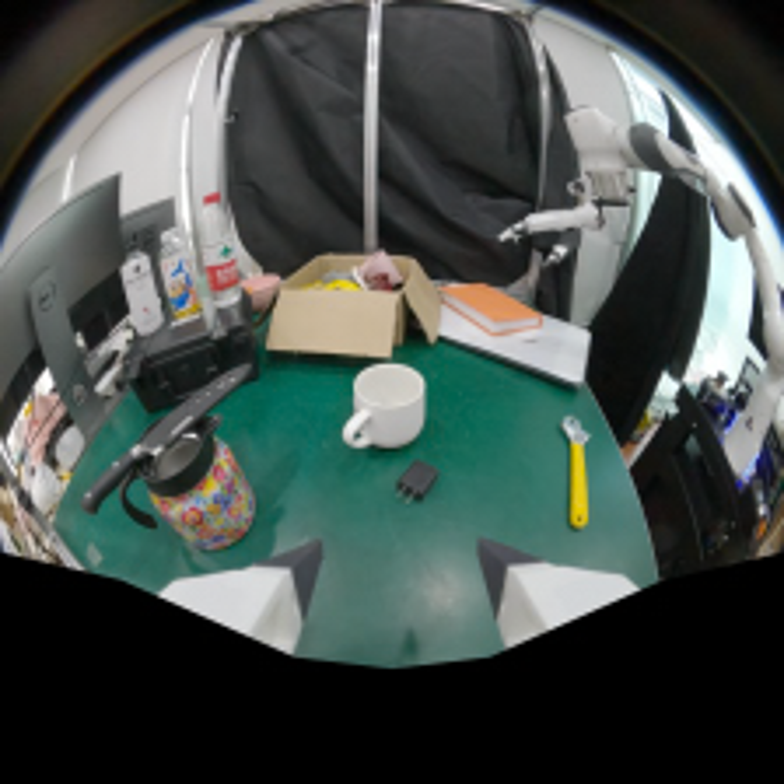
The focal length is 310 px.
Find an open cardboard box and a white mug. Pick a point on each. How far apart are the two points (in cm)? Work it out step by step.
Open cardboard box: pixel (351, 306), depth ≈ 52.5 cm
White mug: pixel (386, 407), depth ≈ 34.8 cm
Gap across the image ≈ 18.4 cm
Depth gap = 52.5 - 34.8 = 17.7 cm
Straight-line distance = sqrt(gap across the image^2 + depth gap^2) = sqrt(18.4^2 + 17.7^2) = 25.5 cm
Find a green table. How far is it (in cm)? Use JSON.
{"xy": [474, 404], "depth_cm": 48.3}
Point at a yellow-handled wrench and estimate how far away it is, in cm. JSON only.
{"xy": [575, 474], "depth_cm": 35.4}
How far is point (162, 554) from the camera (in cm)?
25.3
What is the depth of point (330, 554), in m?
0.290
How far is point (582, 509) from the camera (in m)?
0.311
